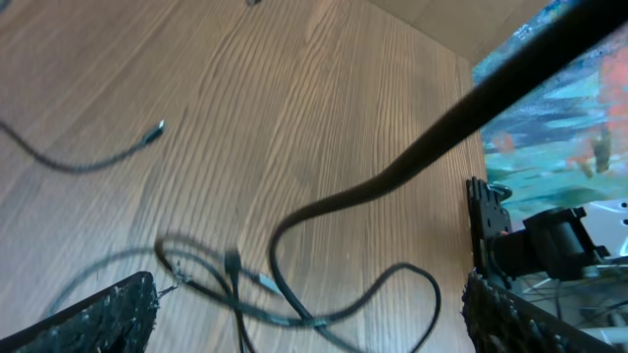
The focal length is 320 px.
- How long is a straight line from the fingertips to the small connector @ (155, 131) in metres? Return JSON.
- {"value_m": 0.356}
